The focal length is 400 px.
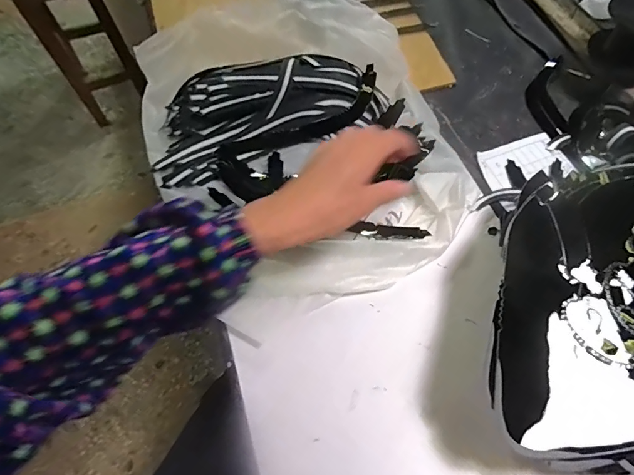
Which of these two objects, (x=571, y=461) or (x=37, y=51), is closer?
(x=571, y=461)

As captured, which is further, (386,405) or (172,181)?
(172,181)

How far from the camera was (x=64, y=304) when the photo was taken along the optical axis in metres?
0.28

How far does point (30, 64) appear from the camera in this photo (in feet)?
6.46

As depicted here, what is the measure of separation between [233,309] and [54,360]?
16.0cm

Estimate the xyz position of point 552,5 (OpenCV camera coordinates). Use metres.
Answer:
(0.374, -0.368, 0.579)

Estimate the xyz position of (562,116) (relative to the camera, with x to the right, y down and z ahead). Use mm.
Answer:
(349, -171, 521)

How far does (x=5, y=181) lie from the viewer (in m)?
1.62

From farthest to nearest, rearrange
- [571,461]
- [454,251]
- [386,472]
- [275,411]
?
[454,251] → [275,411] → [386,472] → [571,461]

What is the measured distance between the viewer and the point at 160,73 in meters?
0.56

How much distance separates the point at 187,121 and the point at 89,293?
1.006ft

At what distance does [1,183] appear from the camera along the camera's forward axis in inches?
63.86

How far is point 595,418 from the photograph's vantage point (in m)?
0.27

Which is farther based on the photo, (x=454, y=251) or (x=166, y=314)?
(x=454, y=251)

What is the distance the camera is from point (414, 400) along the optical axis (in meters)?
0.37

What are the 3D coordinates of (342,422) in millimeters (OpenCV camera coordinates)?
(26, 165, 368)

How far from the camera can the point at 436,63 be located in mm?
575

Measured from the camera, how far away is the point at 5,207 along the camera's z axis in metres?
1.58

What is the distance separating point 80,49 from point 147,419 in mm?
1647

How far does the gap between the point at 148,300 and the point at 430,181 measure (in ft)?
1.00

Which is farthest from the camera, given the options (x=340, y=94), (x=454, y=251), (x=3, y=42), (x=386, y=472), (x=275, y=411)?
(x=3, y=42)

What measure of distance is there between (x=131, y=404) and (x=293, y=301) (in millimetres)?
957

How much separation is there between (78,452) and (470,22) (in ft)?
4.34
